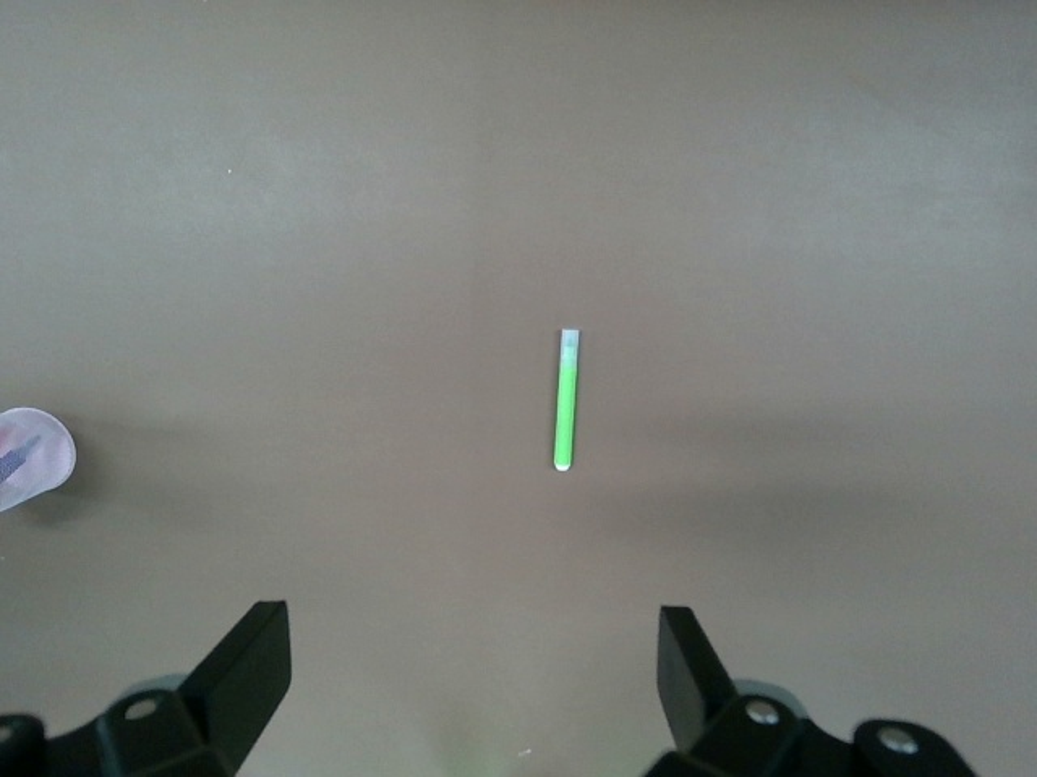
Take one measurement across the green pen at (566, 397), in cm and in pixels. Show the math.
Real span ≈ 13.3 cm
Opposite edges: (562, 470), (570, 329)
Span in pixels = sqrt((570 - 562)^2 + (470 - 329)^2) = 141 px
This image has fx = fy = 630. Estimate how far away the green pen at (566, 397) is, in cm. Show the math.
Distance from the camera = focal length * real span / span in pixels = 630 * 13.3 / 141 = 59.4 cm
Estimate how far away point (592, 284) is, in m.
0.57
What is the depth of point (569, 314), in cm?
57.2
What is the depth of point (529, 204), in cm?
55.4
